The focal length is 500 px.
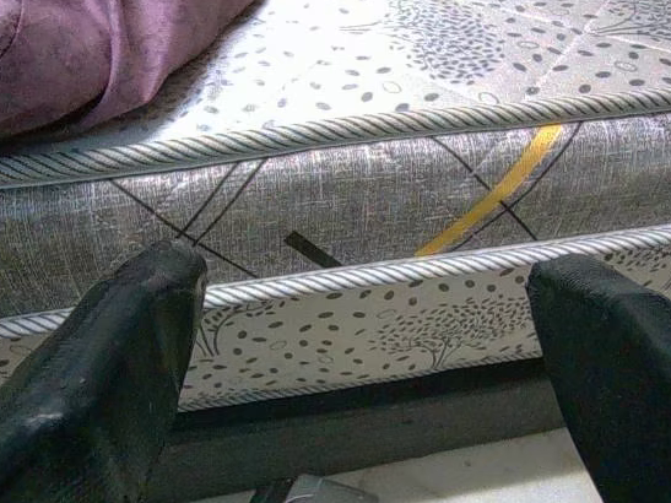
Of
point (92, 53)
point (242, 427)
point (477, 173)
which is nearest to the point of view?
point (92, 53)

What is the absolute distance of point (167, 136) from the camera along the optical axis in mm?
225

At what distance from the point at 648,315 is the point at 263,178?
0.567ft

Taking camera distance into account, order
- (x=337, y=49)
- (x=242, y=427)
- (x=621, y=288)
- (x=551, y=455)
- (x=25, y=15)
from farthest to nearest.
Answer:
(x=551, y=455) → (x=242, y=427) → (x=337, y=49) → (x=25, y=15) → (x=621, y=288)

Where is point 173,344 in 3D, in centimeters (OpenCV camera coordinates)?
(-2.7, 1.6, 8.3)

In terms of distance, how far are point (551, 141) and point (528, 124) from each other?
14 mm

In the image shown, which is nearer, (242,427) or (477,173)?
(477,173)

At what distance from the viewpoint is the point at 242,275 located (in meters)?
0.242

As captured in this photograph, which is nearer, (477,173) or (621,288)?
(621,288)

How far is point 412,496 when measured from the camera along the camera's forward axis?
52.6 cm

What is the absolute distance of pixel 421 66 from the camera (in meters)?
0.267

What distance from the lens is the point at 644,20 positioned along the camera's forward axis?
309 millimetres

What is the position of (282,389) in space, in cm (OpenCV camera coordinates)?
(-3.7, 10.0, 35.8)

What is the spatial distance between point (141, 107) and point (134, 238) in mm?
67

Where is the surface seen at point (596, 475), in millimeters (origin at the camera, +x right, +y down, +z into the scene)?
(42, 36, 79)

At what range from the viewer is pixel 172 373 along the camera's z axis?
0.084 m

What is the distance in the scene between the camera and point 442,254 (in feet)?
0.853

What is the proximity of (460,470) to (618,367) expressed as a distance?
20.86 inches

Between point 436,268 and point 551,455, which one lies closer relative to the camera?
point 436,268

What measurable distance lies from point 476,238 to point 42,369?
0.227 meters

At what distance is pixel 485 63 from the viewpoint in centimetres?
27.2

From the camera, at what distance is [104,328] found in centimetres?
6.6

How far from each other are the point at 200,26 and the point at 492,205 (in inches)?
6.88
